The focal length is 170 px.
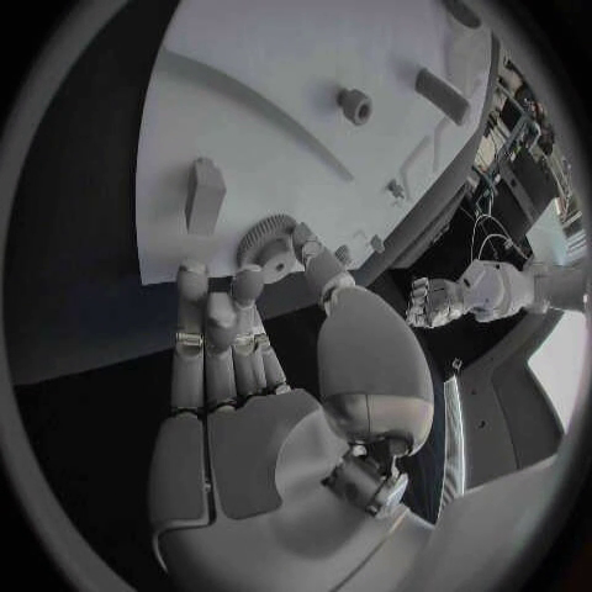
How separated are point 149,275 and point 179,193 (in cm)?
5.6

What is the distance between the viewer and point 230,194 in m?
0.087

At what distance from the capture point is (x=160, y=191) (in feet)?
0.202

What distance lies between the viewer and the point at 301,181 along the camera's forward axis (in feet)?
0.351

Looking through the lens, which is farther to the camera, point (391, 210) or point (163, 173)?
point (391, 210)

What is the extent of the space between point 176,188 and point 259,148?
0.046 m

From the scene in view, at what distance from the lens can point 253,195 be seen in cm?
9.7

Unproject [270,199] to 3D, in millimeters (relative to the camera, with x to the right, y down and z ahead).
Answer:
(-14, -52, 106)

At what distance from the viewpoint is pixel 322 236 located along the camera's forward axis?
0.179 m

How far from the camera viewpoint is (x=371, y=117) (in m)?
0.074

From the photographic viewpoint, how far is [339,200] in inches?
5.72

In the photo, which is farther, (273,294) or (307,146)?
(273,294)

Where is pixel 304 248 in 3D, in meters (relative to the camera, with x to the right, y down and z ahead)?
(0.008, -0.023, 0.104)

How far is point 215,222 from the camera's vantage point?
0.218 feet

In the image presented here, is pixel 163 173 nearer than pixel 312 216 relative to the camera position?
Yes

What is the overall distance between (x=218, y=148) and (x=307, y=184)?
0.222 ft

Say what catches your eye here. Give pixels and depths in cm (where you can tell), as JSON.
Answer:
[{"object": "upright block", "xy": [204, 196], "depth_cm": 5.4}, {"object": "small toothed gear", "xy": [265, 238], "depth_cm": 11.6}, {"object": "round nut", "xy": [355, 104]}, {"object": "board", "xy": [247, 111], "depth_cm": 5.7}]

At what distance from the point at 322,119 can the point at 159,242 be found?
0.106 m
